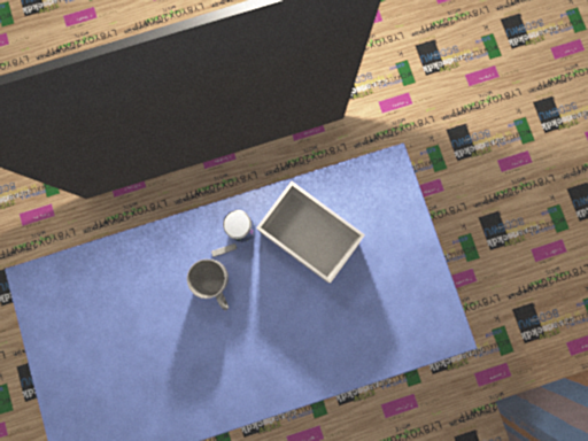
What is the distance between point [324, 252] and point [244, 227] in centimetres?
23.0

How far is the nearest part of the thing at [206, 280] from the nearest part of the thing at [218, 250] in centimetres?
1.4

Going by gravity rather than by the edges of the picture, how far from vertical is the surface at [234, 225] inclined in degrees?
90

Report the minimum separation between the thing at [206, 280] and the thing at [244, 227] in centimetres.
6.4

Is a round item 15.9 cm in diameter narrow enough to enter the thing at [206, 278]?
No.

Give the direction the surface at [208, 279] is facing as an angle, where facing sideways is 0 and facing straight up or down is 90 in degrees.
89

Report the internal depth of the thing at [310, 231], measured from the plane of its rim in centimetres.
11.8

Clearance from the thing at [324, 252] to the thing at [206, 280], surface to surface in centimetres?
11.8

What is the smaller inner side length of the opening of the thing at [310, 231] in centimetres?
12.3

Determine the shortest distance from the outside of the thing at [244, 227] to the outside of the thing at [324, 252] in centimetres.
1.3

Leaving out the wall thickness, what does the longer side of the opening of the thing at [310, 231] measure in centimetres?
19.7

